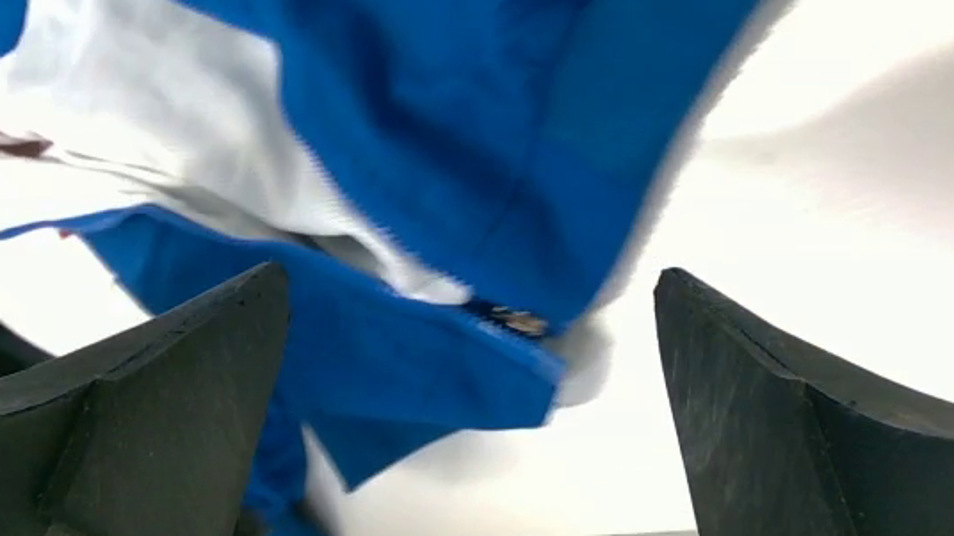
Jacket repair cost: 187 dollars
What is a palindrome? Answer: A palindrome is a word or phrase that reads the same forwards and backwards.
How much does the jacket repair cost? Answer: The jacket repair costs 187 dollars.
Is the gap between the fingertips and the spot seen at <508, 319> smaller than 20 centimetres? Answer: Yes
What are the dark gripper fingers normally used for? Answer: They are used for grasping and holding objects.
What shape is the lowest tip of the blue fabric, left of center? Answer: Pointed
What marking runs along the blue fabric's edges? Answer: A line of stitching or ribbing
